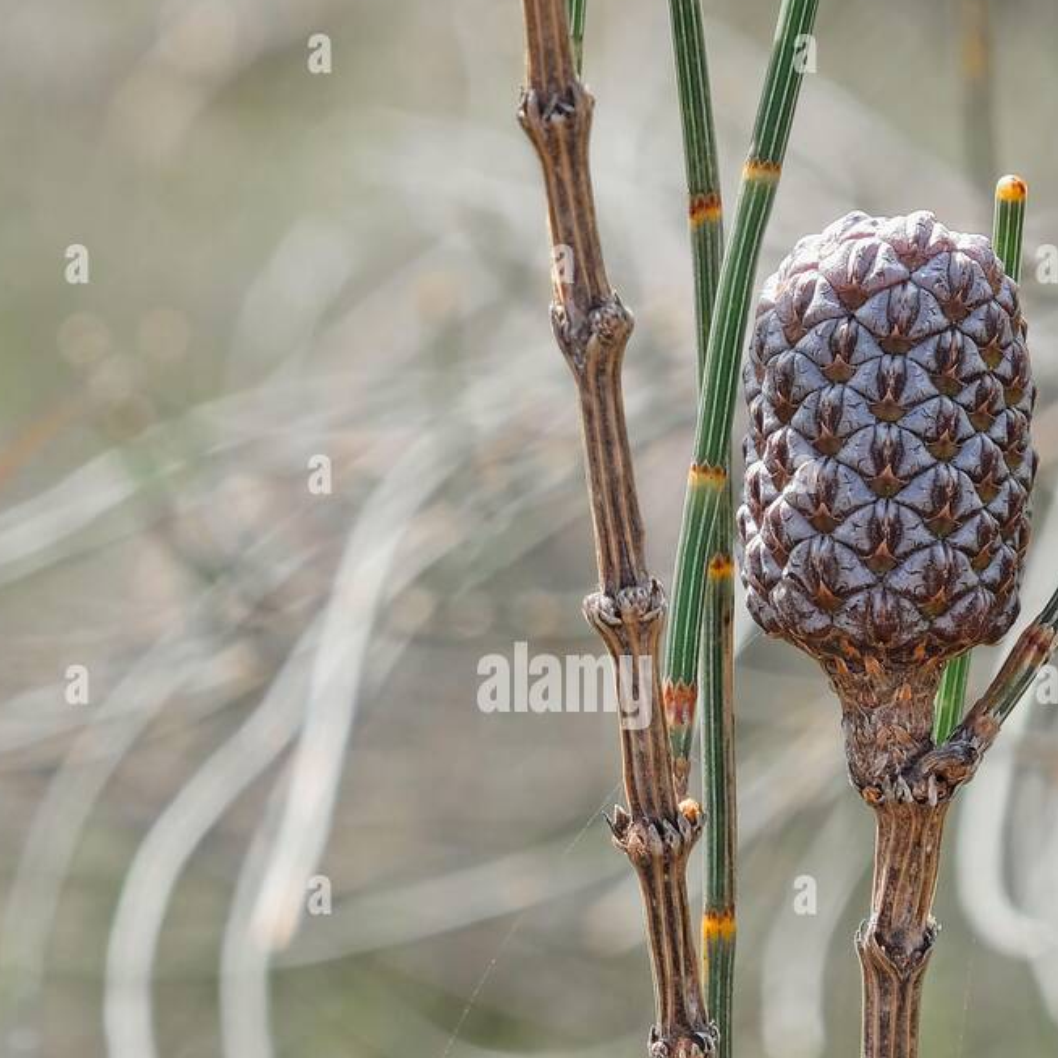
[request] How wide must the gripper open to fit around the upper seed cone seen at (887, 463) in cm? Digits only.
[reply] 1.1
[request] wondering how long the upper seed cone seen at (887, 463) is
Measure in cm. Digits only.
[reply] 2.1
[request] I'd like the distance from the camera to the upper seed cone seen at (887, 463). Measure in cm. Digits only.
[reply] 12.6
